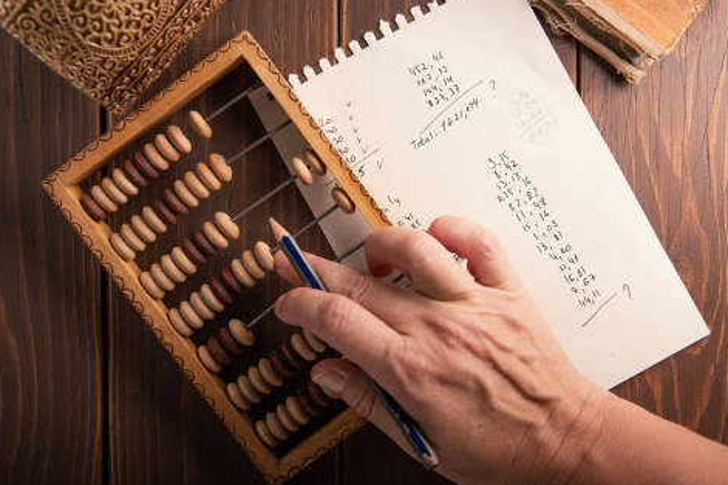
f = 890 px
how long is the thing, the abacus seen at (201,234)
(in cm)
20.9 cm
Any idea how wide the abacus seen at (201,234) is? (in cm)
13.8 cm
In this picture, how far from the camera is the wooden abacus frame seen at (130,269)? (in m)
0.446 m
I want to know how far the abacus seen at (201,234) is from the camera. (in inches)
17.9 in
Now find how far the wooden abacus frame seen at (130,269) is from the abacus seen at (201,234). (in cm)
3.9 cm
